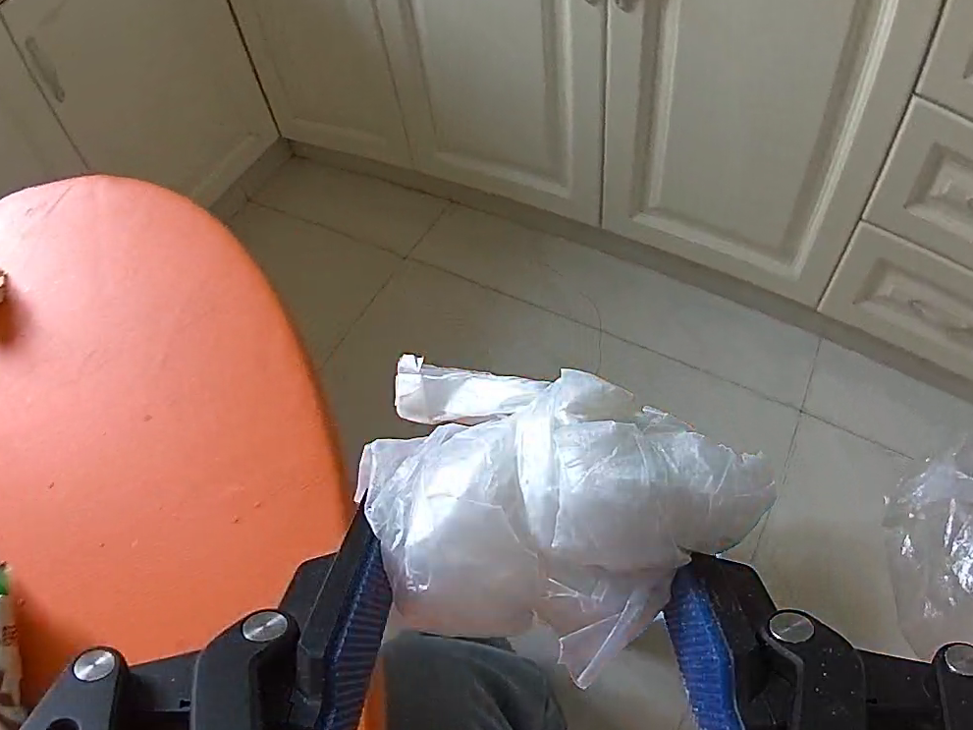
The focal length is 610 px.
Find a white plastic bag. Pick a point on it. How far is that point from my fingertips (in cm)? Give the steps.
Where the fingertips would meet: pixel (522, 511), depth ≈ 13.1 cm
White plastic bag: pixel (562, 507), depth ≈ 9.4 cm
Ahead = object depth − fingertip depth = 9.4 − 13.1 = -3.7 cm
Right of the fingertips ≈ 0.6 cm
Down from the fingertips ≈ -1.1 cm
Distance = √(ahead² + right² + down²) = √((-3.7)² + 0.6² + (-1.1)²) = 3.9 cm
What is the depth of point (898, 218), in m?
0.77
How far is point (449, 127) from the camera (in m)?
1.11
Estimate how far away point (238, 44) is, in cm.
110.6
